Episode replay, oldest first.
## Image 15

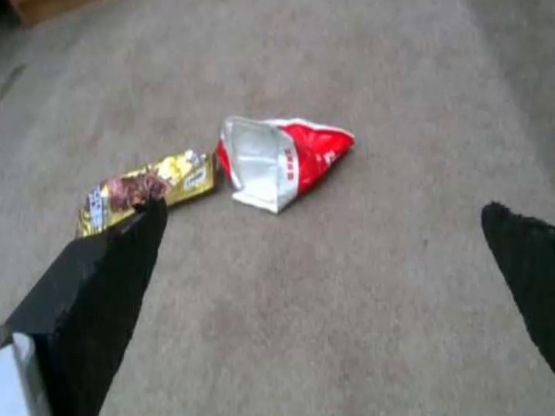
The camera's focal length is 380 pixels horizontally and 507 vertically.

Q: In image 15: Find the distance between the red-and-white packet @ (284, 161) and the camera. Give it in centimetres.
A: 41.5 centimetres
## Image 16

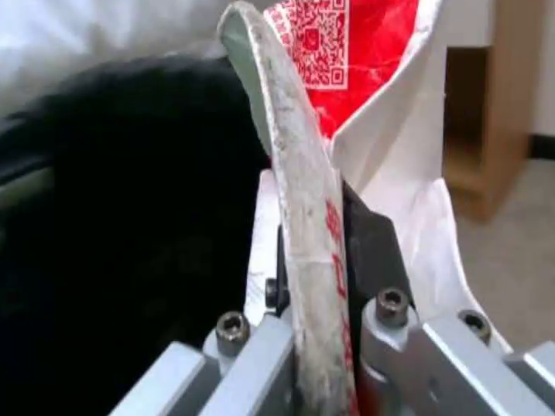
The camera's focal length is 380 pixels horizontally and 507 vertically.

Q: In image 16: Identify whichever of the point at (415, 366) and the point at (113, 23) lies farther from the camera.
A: The point at (113, 23)
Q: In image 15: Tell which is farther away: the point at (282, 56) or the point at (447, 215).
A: The point at (282, 56)
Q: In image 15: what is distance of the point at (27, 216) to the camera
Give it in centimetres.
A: 58.5 centimetres
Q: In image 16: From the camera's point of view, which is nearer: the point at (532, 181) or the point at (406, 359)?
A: The point at (406, 359)
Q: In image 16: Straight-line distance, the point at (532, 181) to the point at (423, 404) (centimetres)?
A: 98.5 centimetres
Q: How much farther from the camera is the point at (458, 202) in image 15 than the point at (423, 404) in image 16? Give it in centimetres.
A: 28.0 centimetres
